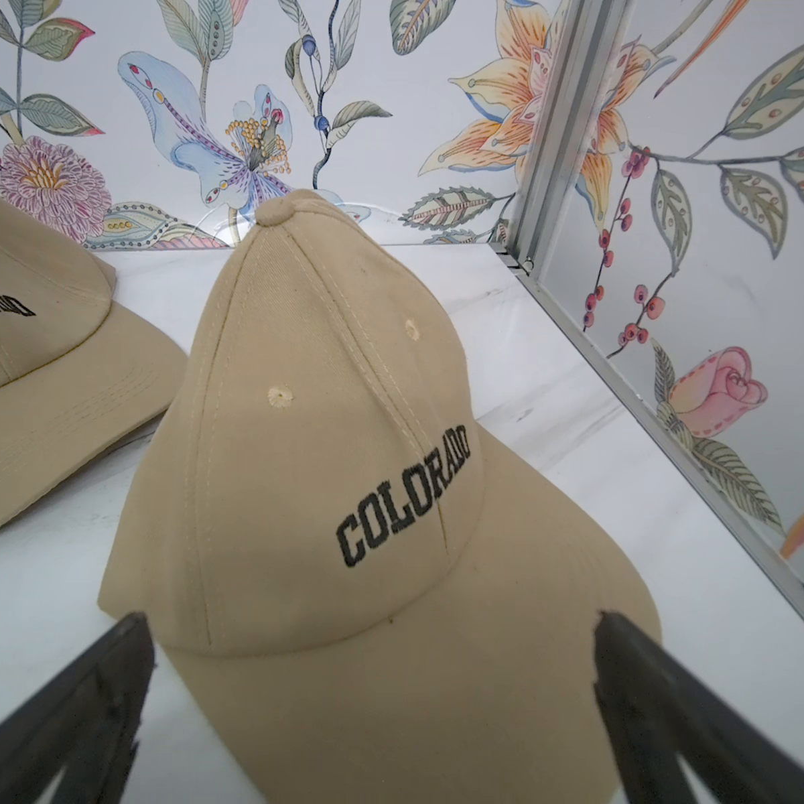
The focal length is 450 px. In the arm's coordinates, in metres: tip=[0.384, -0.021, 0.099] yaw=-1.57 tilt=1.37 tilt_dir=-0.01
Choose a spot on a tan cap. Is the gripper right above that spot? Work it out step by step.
Tan cap: pixel (370, 581)
Spot straight below the gripper: (357, 762)
Offset right in the picture ≈ 0.002 m
Offset up in the picture ≈ 0.043 m
Picture right, in the arm's axes = (cos(yaw), sin(yaw)) = (cos(-1.57), sin(-1.57)) = (0.001, -1.000)
Picture up, in the arm's axes = (-sin(yaw), cos(yaw)) = (1.000, 0.001)
Move = offset right · picture right + offset up · picture up = 0.002 · (0.001, -1.000) + 0.043 · (1.000, 0.001) = (0.043, -0.002) m
New position = tip + move = (0.384, -0.021) + (0.043, -0.002) = (0.427, -0.023) m
Distance to move = √(0.043² + (-0.002)²) = 0.043 m
Lined up (within 0.02 m)? 0.043 ≥ 0.02, so no
